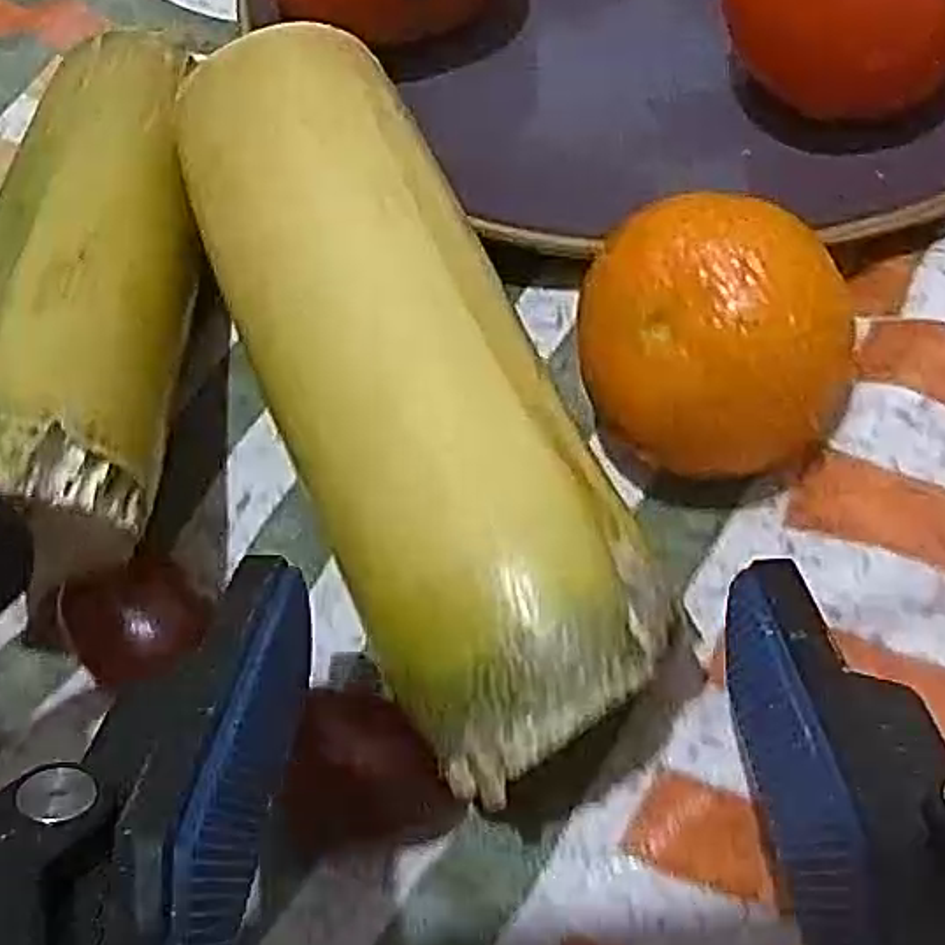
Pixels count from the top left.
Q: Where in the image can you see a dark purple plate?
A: [666, 113]
